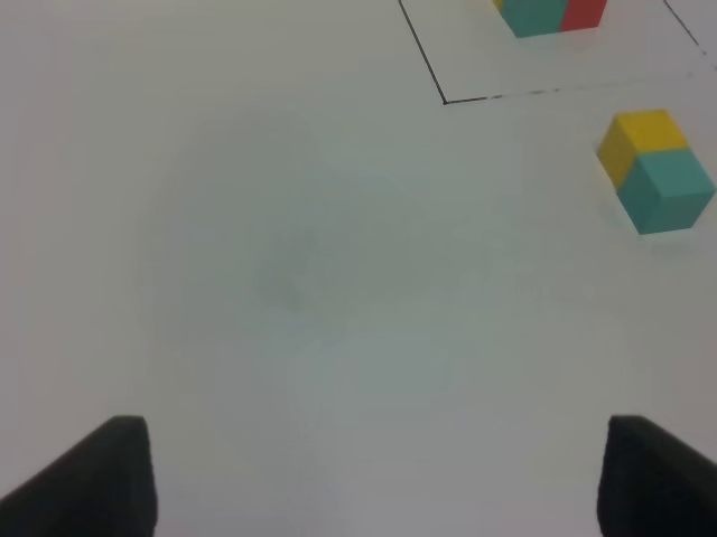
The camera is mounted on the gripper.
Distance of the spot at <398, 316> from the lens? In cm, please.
42.1 centimetres

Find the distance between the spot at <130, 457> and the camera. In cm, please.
10.4 centimetres

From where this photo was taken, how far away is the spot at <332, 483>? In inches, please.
14.1 inches

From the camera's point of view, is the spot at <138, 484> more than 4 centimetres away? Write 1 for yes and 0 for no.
1

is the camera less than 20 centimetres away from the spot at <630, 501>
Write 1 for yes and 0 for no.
1

